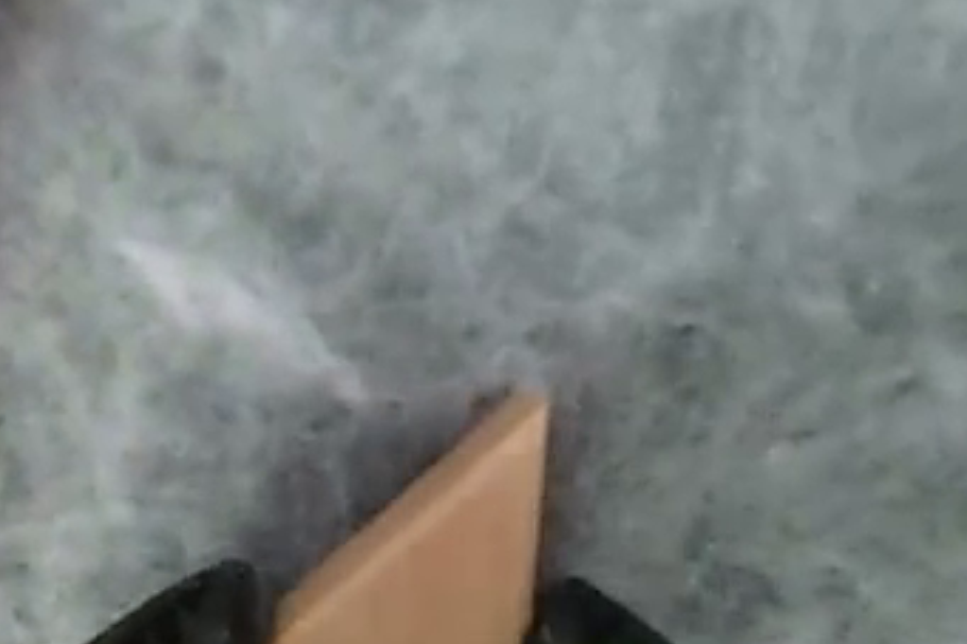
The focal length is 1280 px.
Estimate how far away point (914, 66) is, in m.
0.10
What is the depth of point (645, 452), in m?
0.12
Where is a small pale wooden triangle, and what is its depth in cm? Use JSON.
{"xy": [398, 642], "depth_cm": 11.4}
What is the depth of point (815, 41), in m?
0.10
